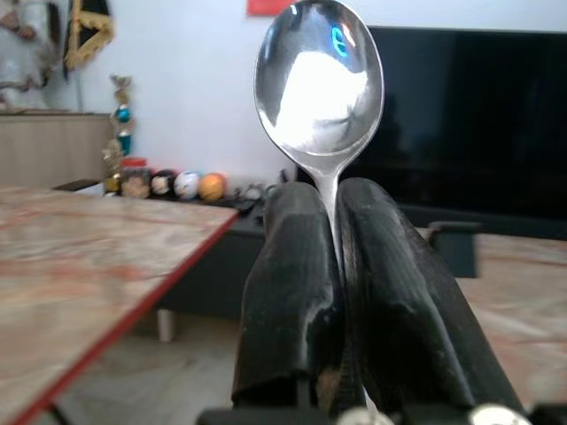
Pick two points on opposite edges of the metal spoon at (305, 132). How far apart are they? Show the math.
Actual size ≈ 3.3 cm
Edge pixels: (267, 132), (374, 132)
Size in the image = 374 - 267 = 107 px
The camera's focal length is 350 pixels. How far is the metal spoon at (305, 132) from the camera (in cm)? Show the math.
Distance from the camera = focal length · actual size / size in the image = 350 · 3.3 / 107 = 10.8 cm
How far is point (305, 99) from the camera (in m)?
0.110
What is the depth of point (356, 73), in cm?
11.0
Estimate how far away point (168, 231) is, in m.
0.661
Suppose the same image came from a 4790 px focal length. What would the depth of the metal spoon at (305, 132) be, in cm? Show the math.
Distance from the camera = focal length · actual size / size in the image = 4790 · 3.3 / 107 = 147.7 cm
